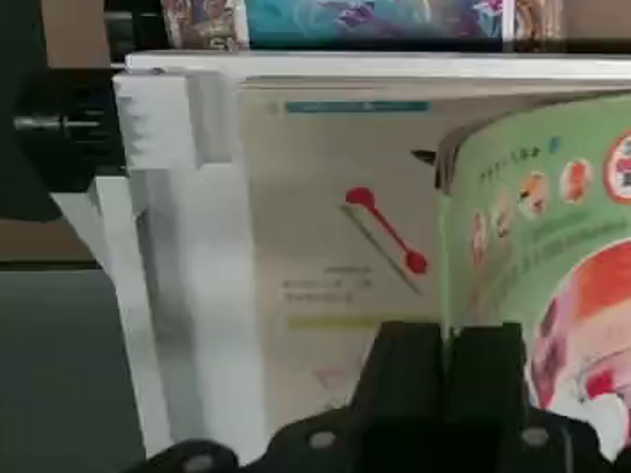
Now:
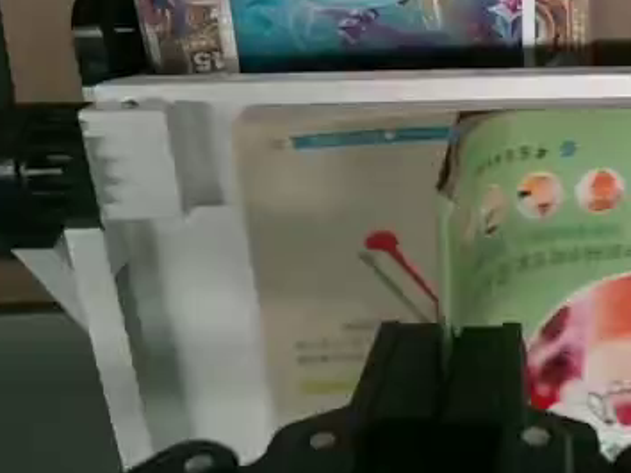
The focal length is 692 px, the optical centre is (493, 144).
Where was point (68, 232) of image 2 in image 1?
[98, 179]
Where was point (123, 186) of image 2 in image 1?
[147, 140]
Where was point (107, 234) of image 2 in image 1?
[132, 182]
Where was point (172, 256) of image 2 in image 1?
[185, 204]
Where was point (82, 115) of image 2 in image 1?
[116, 78]
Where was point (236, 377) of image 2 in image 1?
[236, 314]
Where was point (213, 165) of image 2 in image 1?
[224, 125]
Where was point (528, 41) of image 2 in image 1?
[507, 36]
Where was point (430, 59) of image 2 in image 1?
[419, 50]
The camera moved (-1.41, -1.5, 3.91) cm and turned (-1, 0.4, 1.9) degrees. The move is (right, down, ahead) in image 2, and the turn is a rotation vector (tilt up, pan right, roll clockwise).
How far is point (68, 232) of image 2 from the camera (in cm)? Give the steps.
In image 1: (98, 179)
Lens distortion: small
With the camera's turn undone = (98, 179) rotated by (1, -0.4, -1.9) degrees = (93, 180)
Disparity in y = 180 - 232 = -52 px
Pixels from centre = 180 - 144 = 36 px
Depth = (focal length * move down - pixels from centre * move ahead) / disparity = (692 * (-1.5) - 36 * 3.91) / (-52) = (-1038 - 140.76) / (-52) = -1178.76 / (-52) = 22.7 cm
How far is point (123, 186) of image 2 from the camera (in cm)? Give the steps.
In image 1: (147, 140)
Lens distortion: small
With the camera's turn undone = (147, 140) rotated by (1, -0.4, -1.9) degrees = (141, 139)
Disparity in y = 139 - 186 = -47 px
Pixels from centre = 139 - 144 = -5 px
Depth = (focal length * move down - pixels from centre * move ahead) / disparity = (692 * (-1.5) - (-5) * 3.91) / (-47) = (-1038 - (-19.55)) / (-47) = -1018.45 / (-47) = 21.7 cm
